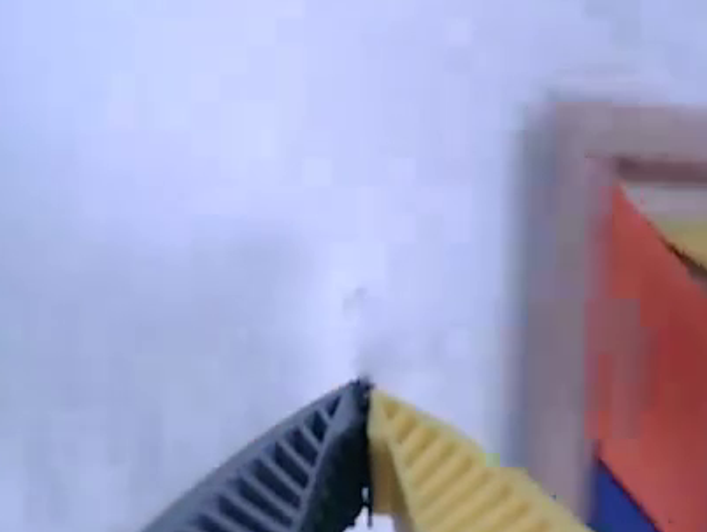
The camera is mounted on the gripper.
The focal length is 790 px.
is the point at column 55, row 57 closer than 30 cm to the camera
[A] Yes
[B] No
A

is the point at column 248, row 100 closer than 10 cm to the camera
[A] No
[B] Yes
A

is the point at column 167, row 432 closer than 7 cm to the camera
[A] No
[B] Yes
A

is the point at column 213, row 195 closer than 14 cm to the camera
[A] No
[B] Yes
A

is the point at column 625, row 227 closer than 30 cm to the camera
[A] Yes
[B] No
A

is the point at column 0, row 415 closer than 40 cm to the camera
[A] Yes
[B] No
A

